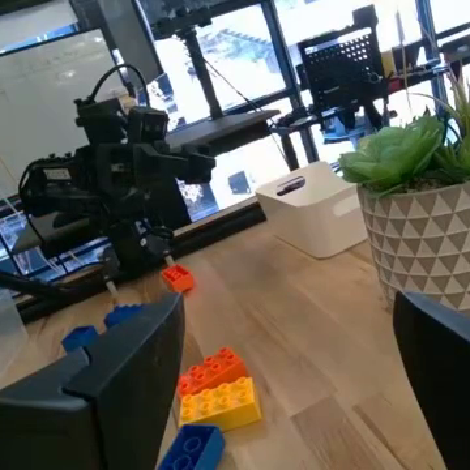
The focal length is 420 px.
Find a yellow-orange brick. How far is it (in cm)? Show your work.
Location: (223, 406)
Edges: (180, 422), (256, 396)
Size in the image = √((256 - 180)² + (422 - 396)²) = 80 px
Physical size ≈ 6.5 cm
Depth = focal length × physical size / size in the image = 420 × 6.5 / 80 = 34.1 cm
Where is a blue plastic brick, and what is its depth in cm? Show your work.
Location: (200, 435)
Edges: (171, 447), (223, 447)
Size in the image = 223 - 171 = 52 px
Physical size ≈ 3.8 cm
Depth = focal length × physical size / size in the image = 420 × 3.8 / 52 = 30.7 cm
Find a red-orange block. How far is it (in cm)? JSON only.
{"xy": [221, 370], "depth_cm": 38.4}
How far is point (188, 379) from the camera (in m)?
0.38
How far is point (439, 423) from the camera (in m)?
0.09
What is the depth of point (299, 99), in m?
3.59
